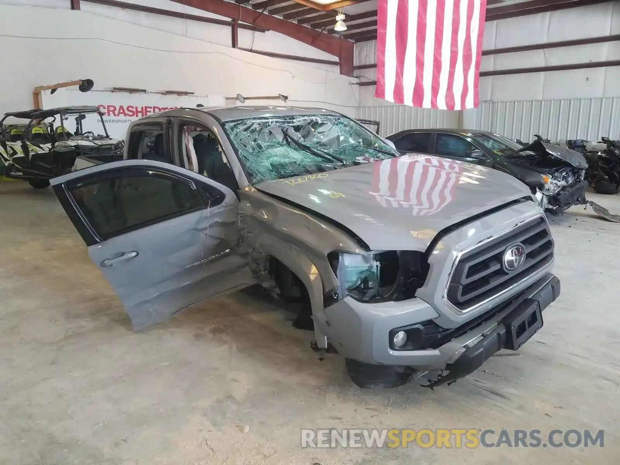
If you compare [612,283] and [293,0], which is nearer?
[612,283]

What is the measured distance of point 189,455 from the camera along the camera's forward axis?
207 cm

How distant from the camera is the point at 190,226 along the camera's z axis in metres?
2.96

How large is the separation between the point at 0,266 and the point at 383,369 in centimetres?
457

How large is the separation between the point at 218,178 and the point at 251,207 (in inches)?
25.5

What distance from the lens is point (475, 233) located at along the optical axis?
7.06 feet

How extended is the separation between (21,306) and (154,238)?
1841 mm

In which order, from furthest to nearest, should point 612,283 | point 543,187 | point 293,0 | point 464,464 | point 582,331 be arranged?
point 293,0 → point 543,187 → point 612,283 → point 582,331 → point 464,464

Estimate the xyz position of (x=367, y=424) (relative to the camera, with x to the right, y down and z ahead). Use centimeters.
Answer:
(29, 98, 225)

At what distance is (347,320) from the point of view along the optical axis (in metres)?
2.09

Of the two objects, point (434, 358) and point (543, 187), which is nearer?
point (434, 358)

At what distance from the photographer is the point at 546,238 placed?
2578 millimetres

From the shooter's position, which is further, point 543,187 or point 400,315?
point 543,187

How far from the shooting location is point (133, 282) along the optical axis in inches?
114

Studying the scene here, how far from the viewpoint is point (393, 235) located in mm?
2102

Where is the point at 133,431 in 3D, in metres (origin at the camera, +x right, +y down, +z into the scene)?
(-0.90, 1.02, 2.24)

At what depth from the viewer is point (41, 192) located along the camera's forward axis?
9.48m

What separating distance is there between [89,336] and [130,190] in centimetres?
119

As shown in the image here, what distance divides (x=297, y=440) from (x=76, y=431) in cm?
115

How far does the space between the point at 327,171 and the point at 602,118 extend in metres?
10.8

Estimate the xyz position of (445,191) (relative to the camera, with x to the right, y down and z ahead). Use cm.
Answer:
(79, -24, 257)

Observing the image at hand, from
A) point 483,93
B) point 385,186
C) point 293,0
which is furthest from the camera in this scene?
point 483,93

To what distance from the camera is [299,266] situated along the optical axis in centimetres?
236
